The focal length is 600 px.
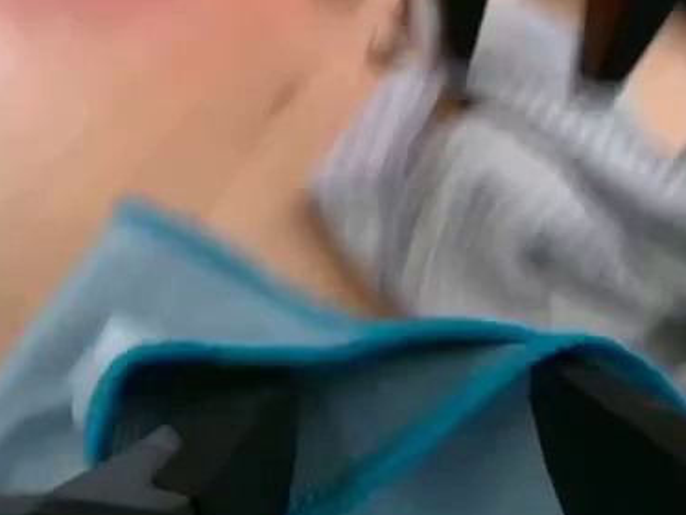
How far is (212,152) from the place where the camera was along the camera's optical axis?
0.207 m

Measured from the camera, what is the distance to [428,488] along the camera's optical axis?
0.504 ft

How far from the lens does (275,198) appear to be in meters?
0.204

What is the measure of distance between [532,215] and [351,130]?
0.229 ft

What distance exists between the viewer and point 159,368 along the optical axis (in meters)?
0.099

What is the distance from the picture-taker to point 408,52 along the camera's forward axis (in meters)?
0.277

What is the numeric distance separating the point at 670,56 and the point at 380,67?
0.757 feet

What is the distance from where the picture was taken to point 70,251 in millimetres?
167

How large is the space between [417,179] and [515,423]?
8.6 cm

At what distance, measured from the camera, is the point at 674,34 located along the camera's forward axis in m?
0.414

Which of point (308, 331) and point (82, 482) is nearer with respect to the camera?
point (82, 482)

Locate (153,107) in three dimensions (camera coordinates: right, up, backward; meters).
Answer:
(-0.066, 0.052, -0.210)

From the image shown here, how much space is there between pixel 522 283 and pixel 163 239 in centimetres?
11.2

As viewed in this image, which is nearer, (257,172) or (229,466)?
(229,466)

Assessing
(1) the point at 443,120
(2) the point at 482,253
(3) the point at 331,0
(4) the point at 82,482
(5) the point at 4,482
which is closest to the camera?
(4) the point at 82,482

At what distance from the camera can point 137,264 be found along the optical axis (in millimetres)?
165

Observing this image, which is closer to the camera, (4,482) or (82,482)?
(82,482)

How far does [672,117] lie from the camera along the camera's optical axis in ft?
1.105

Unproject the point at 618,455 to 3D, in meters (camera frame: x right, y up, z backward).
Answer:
(0.035, -0.025, -0.075)

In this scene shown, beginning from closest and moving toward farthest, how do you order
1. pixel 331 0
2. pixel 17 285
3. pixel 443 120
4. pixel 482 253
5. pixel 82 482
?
1. pixel 82 482
2. pixel 17 285
3. pixel 482 253
4. pixel 443 120
5. pixel 331 0

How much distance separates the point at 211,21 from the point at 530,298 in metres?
0.169

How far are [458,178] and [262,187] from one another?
2.60 inches

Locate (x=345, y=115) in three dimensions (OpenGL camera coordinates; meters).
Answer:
(0.001, 0.056, -0.242)
